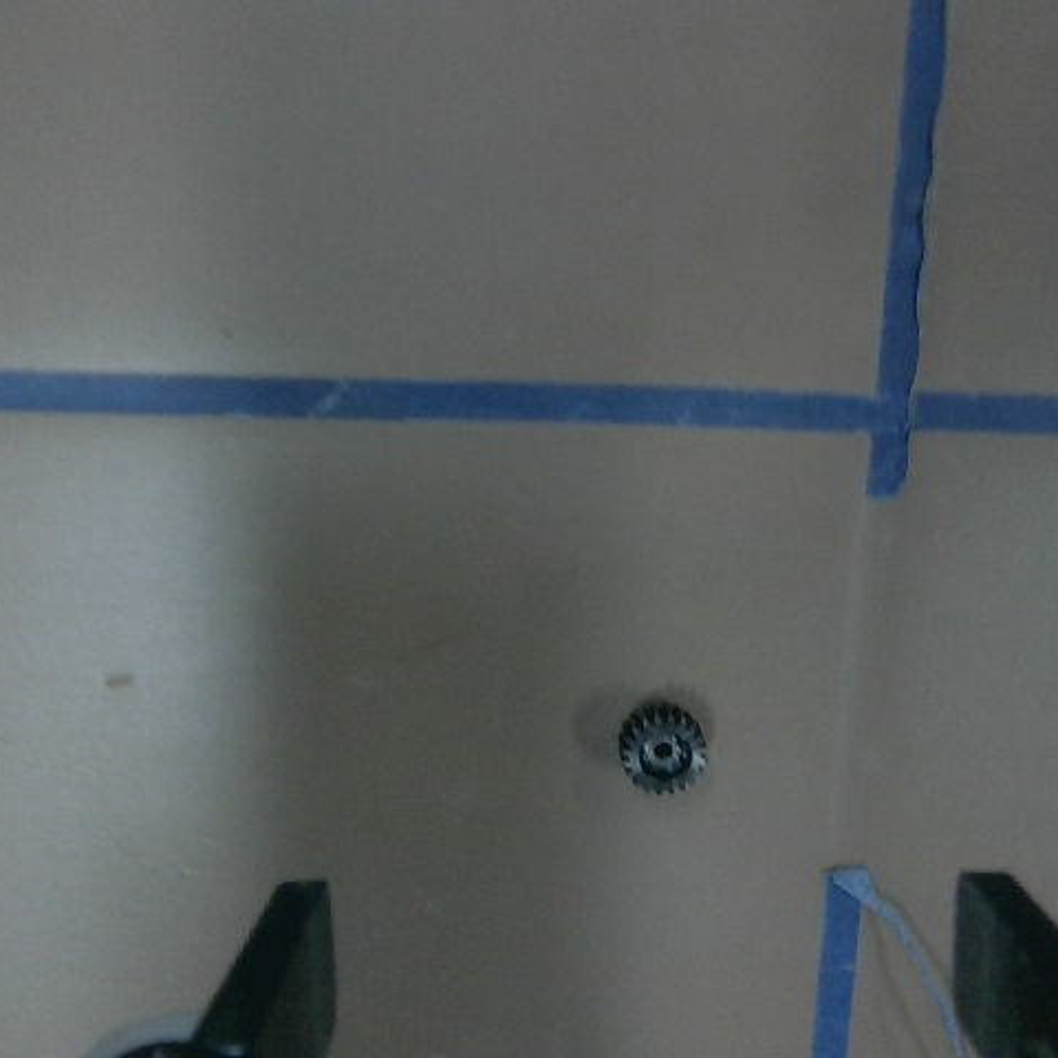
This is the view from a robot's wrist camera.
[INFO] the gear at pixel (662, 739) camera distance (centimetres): 24
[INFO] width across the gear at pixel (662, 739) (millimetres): 21
